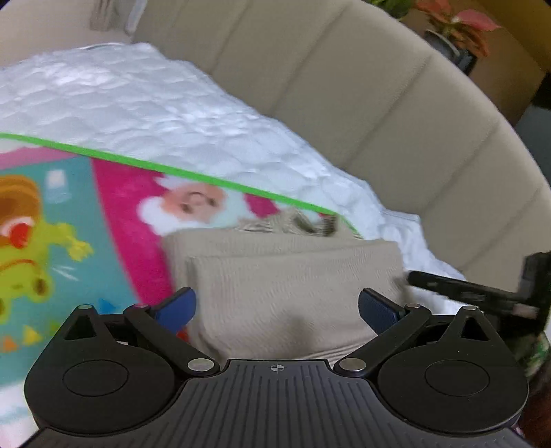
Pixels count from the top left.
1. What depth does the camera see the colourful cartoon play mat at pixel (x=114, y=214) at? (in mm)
~194 millimetres
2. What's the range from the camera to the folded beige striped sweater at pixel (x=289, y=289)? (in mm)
~198 millimetres
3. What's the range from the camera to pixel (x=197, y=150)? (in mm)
~312 millimetres
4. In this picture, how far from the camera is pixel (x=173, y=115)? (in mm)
~339 millimetres
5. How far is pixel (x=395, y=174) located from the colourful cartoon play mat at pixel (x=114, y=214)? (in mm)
~465 millimetres
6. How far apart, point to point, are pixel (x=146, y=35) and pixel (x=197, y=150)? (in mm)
~543 millimetres
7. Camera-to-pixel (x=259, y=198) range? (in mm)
~301 millimetres
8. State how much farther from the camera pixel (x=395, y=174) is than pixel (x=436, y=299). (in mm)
~101 millimetres
